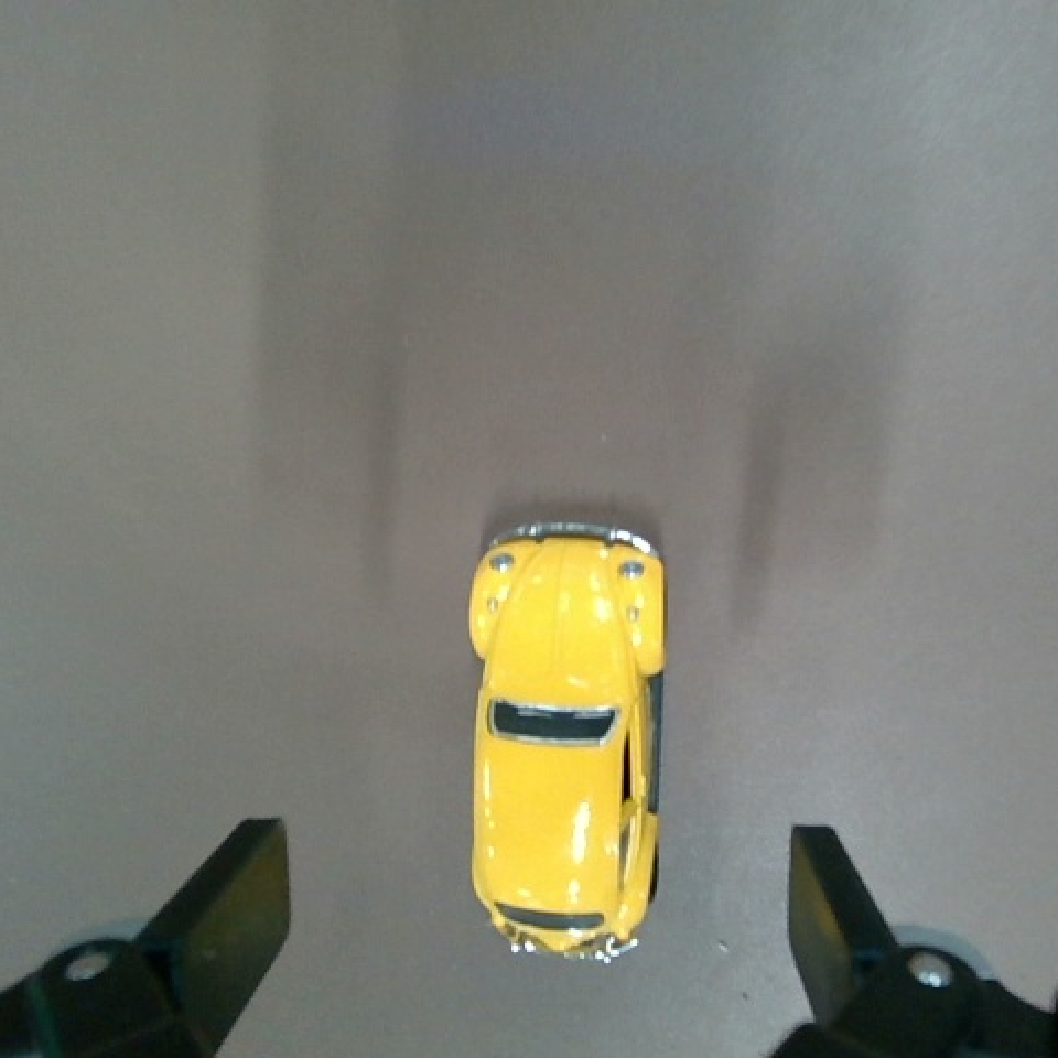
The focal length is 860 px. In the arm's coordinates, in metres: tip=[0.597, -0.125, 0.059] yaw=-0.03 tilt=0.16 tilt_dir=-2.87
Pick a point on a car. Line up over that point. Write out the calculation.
Car: at (563, 746)
Spot straight below the gripper: (572, 778)
Error right in the image ≈ -0.002 m
Error up in the image ≈ 0.007 m
Image right, in the arm's axes = (cos(yaw), sin(yaw)) = (cos(-0.03), sin(-0.03)) = (1.000, -0.030)
Image up, in the arm's axes = (-sin(yaw), cos(yaw)) = (0.030, 1.000)
Move = error right × image right + error up × image up = -0.002 × (1.000, -0.030) + 0.007 × (0.030, 1.000) = (-0.002, 0.007) m
New position = tip + move = (0.597, -0.125) + (-0.002, 0.007) = (0.595, -0.118) m
Length of the move = √((-0.002)² + 0.007²) = 0.007 m
Lined up already (within 0.02 m)? 0.007 < 0.02, so yes
